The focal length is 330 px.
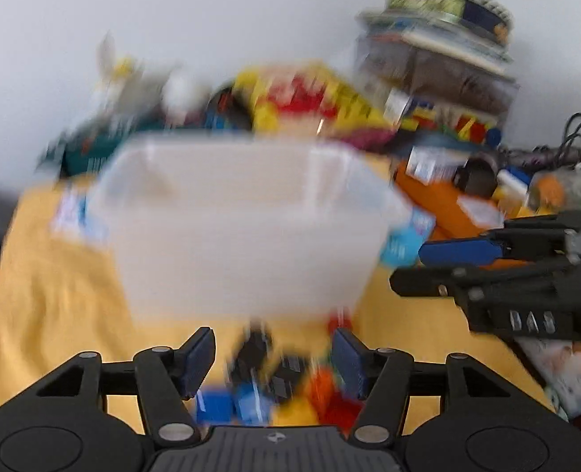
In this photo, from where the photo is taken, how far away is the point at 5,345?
217mm

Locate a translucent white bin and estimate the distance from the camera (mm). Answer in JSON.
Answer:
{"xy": [238, 232], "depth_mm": 252}

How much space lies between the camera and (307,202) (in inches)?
17.15

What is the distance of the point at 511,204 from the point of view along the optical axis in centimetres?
44.8

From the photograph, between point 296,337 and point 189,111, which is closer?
point 296,337

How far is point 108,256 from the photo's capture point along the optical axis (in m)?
0.371

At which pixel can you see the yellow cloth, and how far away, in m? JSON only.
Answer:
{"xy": [51, 299], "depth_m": 0.283}

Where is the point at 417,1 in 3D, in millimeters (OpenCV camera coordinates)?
(224, -410, 440)

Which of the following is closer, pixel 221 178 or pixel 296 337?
pixel 296 337

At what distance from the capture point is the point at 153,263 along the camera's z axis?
257 mm

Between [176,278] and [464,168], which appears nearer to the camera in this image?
[176,278]

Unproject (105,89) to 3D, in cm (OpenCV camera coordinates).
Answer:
(-31.0, -25.7, 46.1)

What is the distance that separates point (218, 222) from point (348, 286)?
0.154 meters

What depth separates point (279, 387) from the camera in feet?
0.834

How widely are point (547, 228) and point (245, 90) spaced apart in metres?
0.567

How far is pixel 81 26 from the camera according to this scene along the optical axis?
48.5 centimetres

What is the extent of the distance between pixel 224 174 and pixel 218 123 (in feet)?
0.744

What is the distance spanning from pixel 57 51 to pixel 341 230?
700 millimetres

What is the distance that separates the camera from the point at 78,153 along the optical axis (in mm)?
478
